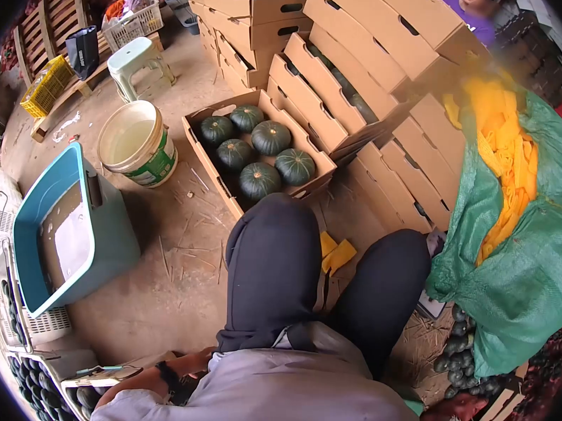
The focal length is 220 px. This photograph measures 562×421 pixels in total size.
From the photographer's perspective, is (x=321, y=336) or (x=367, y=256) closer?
(x=321, y=336)

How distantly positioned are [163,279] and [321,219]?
0.628 metres

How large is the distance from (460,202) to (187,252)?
2.744 ft

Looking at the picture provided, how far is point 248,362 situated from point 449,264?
1.605 feet

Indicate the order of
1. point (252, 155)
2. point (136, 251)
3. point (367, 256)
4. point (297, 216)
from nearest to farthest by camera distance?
1. point (297, 216)
2. point (367, 256)
3. point (252, 155)
4. point (136, 251)

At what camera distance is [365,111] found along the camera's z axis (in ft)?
1.623

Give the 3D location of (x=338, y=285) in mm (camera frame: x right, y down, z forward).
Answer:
(209, 278, 746)

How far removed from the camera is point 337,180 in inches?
31.39

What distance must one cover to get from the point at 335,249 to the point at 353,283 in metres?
0.288

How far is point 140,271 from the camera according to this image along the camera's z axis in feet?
2.254

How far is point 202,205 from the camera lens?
30.20 inches

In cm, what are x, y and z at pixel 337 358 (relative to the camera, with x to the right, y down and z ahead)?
(9.3, 25.0, 29.4)

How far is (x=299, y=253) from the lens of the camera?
31.9 cm

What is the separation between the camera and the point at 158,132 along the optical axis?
568mm

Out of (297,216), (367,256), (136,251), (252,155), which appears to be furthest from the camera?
(136,251)

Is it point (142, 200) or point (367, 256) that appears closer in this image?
point (367, 256)

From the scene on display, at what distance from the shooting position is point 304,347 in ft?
1.017

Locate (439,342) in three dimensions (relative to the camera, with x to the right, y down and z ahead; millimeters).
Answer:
(771, 653, 698)

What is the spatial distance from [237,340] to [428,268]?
421mm

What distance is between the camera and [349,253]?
74.4 centimetres

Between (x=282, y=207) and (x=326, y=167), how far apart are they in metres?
0.264

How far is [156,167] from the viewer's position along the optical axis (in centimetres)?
65.2

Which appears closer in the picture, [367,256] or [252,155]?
[367,256]
